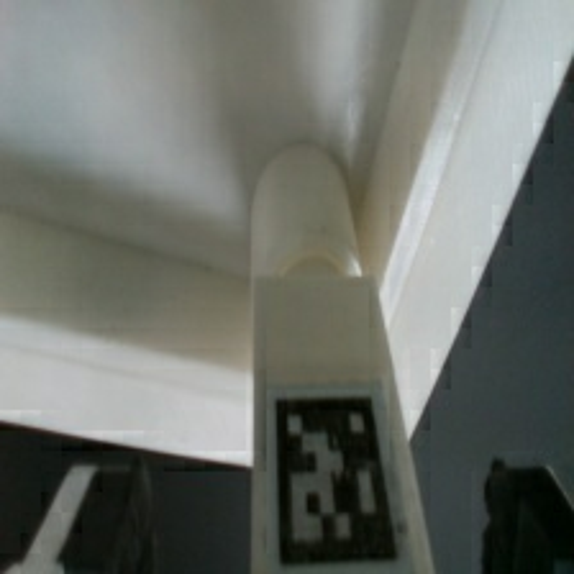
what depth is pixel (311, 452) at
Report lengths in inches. 3.0
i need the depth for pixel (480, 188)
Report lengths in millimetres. 102
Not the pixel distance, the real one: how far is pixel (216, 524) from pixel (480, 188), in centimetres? 15.5
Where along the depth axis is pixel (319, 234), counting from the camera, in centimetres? 10.6
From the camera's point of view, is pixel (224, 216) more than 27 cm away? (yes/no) No
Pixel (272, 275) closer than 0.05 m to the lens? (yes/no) No
